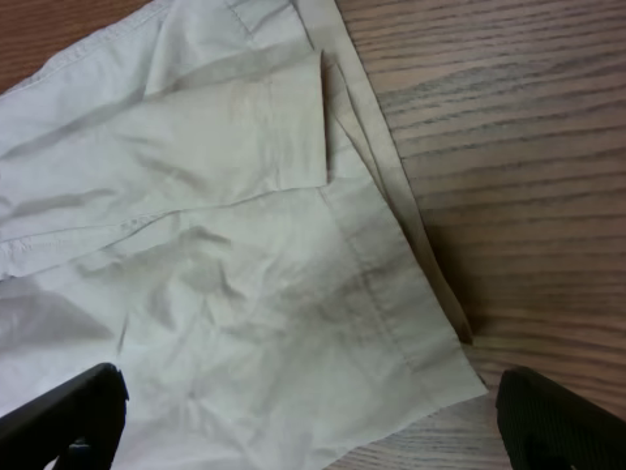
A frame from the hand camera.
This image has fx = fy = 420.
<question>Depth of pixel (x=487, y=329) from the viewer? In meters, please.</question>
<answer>0.224</answer>
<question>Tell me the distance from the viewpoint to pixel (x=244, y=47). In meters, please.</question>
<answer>0.236</answer>
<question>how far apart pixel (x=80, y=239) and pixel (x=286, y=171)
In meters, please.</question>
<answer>0.153</answer>
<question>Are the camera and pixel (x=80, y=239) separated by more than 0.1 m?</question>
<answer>yes</answer>
